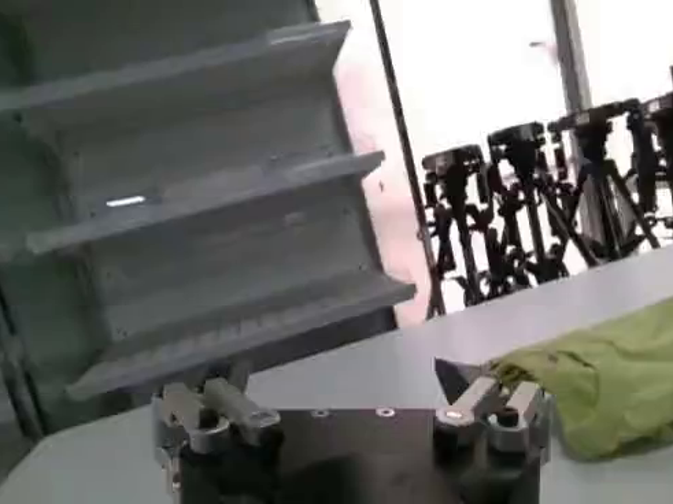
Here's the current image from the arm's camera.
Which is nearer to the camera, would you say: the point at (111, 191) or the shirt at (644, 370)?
shirt at (644, 370)
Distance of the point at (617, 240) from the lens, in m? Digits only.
1.522
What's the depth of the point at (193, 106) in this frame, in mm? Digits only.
1403
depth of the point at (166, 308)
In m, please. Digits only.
1.417
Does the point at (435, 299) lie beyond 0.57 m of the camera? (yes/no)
yes
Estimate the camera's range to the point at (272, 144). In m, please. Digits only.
1.492
